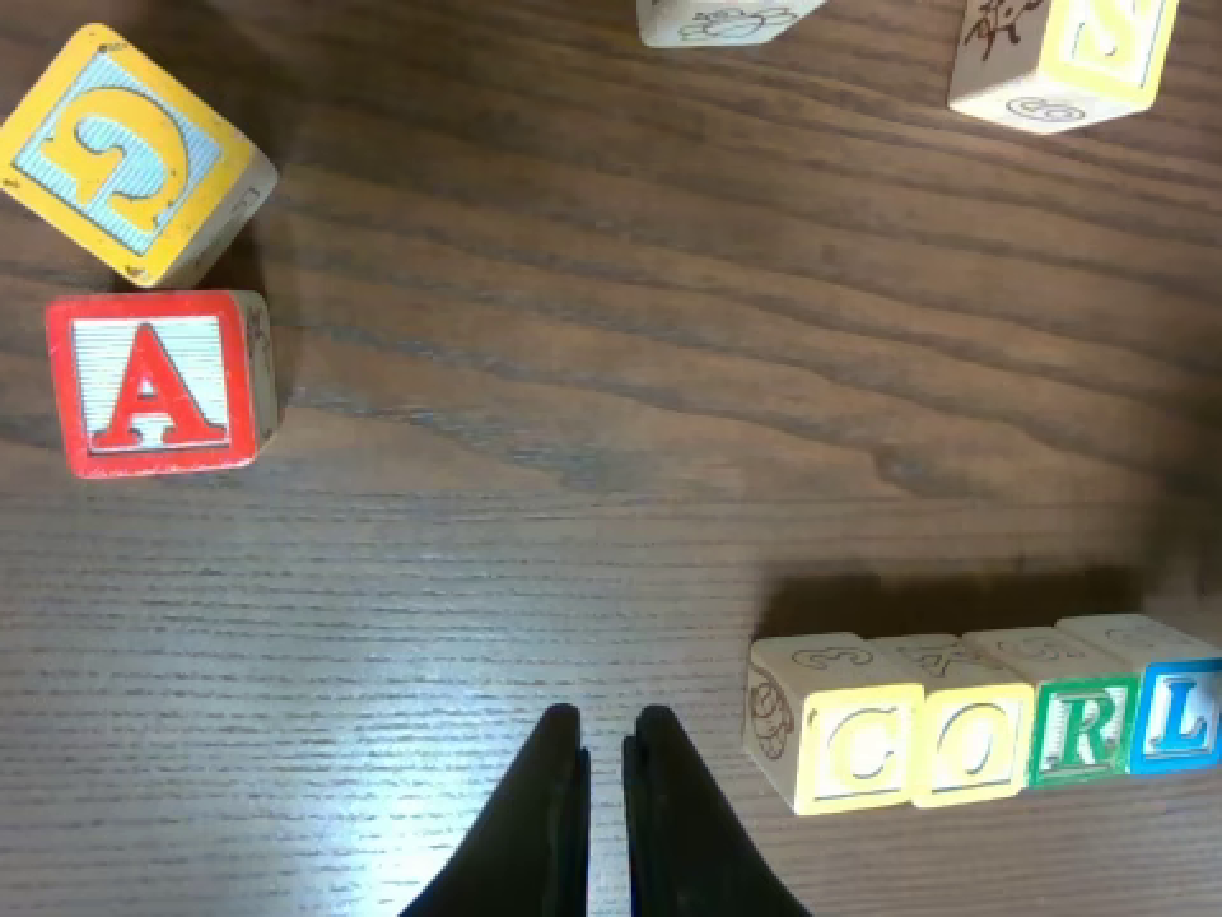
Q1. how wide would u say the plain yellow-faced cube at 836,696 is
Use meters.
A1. 0.039

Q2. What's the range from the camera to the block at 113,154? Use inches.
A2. 5.1

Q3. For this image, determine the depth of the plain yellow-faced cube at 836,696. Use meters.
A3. 0.182

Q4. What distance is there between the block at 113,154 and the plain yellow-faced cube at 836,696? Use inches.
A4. 6.7

